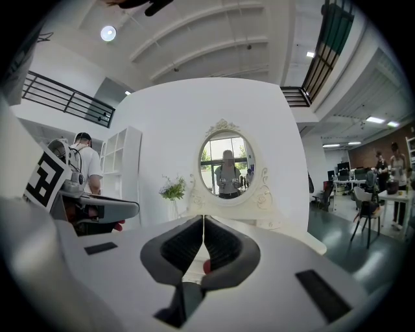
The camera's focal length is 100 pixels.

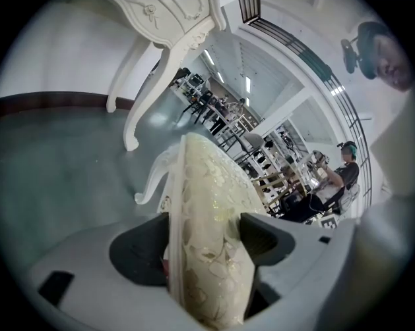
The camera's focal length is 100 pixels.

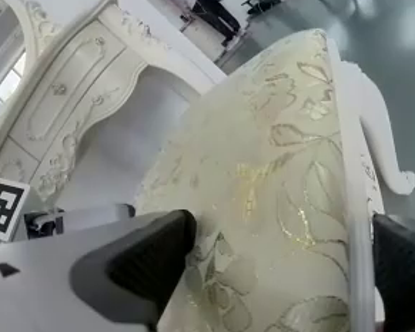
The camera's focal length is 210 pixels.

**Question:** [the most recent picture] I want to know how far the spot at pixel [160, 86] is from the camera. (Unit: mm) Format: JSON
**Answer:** {"answer_mm": 1034}

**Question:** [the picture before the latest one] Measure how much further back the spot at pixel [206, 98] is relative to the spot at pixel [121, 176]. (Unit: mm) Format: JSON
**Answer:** {"answer_mm": 1104}

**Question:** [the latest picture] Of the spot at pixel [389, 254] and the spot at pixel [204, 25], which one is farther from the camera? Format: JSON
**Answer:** {"answer": "spot at pixel [204, 25]"}

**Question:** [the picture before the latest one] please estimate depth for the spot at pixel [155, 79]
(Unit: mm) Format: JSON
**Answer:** {"answer_mm": 271}

